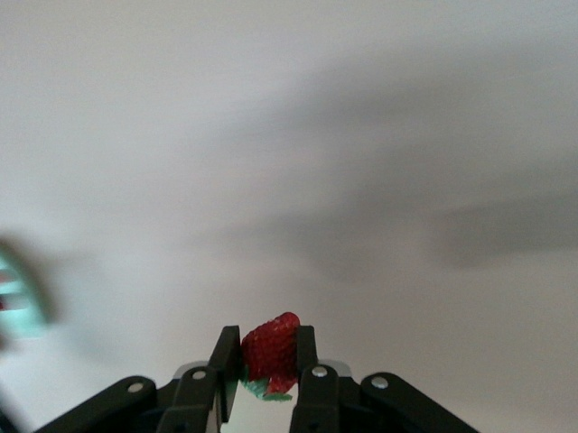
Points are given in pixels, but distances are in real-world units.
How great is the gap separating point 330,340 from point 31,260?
491 mm

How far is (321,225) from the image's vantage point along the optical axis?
25.6cm

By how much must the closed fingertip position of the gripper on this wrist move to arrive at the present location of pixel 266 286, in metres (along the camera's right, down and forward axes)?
(-0.011, 0.002, 0.149)

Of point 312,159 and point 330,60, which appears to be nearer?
point 330,60

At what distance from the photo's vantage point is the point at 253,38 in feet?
0.718

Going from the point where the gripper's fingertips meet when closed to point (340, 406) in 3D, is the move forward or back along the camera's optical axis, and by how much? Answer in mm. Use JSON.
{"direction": "back", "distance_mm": 61}

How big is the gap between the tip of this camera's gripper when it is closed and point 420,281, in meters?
0.125

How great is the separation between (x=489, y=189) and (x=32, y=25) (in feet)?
1.286

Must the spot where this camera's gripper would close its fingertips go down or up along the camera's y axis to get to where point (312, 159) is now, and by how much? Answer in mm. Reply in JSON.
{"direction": "up", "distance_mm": 99}

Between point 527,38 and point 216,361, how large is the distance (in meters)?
0.192

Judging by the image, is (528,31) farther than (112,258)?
No

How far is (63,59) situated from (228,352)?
0.316 metres

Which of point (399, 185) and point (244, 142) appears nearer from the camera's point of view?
point (399, 185)

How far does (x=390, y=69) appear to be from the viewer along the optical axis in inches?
7.46

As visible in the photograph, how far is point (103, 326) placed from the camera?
19.94 inches

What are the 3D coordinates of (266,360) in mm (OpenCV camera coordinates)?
(-11, 63, 154)

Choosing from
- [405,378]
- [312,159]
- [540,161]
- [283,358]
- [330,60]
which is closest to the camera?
[283,358]

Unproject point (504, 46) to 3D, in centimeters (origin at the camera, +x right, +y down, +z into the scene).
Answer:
(10.0, -8.0, 16.2)

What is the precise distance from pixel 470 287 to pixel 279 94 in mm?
175

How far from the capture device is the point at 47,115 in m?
0.357

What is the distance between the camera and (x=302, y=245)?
0.273 meters

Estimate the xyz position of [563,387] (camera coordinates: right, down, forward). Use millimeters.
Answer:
(173, 108, 221)

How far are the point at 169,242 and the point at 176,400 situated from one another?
26.8 cm

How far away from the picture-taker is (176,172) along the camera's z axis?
1.001 ft

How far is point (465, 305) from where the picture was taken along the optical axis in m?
0.229

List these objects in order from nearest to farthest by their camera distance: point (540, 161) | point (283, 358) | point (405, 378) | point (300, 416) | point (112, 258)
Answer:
point (300, 416)
point (283, 358)
point (540, 161)
point (405, 378)
point (112, 258)

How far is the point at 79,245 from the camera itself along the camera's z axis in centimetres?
44.5
